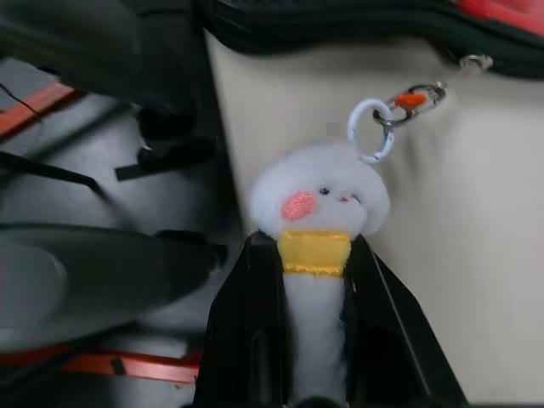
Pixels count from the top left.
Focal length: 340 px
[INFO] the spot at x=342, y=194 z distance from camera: 8.0 cm
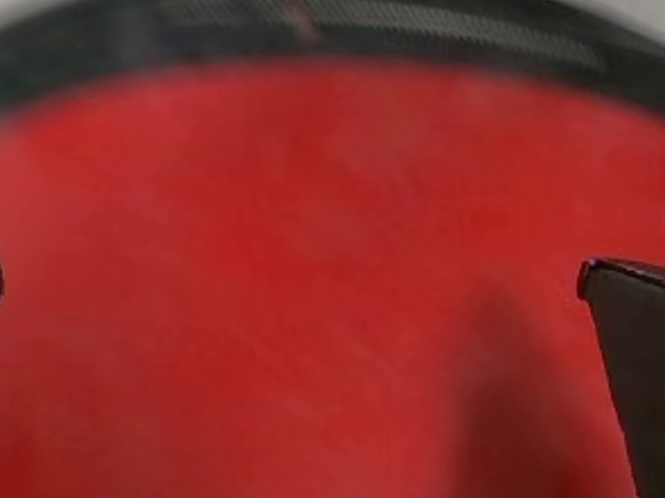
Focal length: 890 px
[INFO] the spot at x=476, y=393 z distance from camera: 11.4 cm
